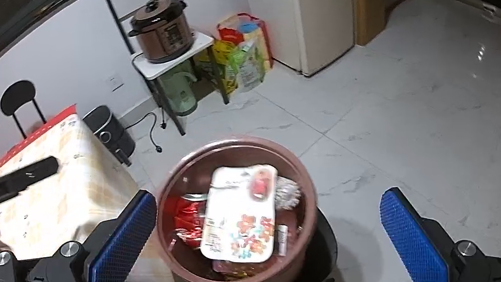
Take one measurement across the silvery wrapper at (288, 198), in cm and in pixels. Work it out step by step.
Physical size ~ 5.1 cm
Opposite edges: (288, 178), (288, 210)
Apparent size = 210 - 178 = 32 px
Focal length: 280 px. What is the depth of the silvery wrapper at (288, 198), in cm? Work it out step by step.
Depth = focal length * physical size / apparent size = 280 * 5.1 / 32 = 44.6 cm
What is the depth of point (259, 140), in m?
0.46
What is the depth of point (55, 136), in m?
0.55
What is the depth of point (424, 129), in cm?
122.9
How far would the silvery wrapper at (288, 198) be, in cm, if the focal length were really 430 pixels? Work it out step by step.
Depth = focal length * physical size / apparent size = 430 * 5.1 / 32 = 68.5 cm
